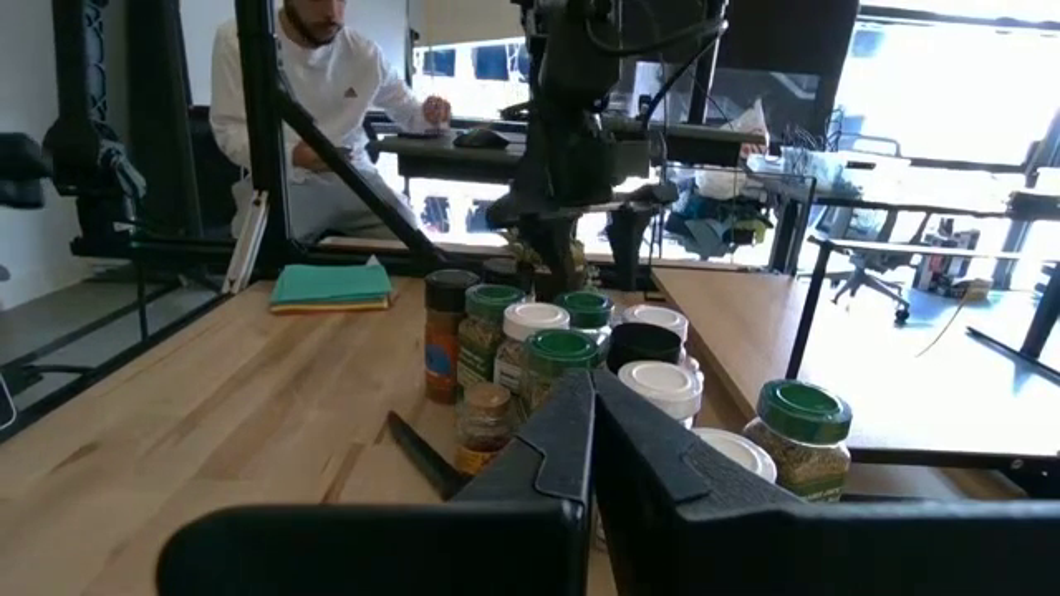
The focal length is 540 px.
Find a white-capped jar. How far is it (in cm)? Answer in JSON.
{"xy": [532, 317], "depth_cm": 35.3}
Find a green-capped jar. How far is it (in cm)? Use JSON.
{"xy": [481, 333], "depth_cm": 39.2}
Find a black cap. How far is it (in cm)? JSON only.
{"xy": [451, 282], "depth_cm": 41.7}
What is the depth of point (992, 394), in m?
0.45
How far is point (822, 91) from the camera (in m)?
2.79
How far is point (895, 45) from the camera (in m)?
2.98
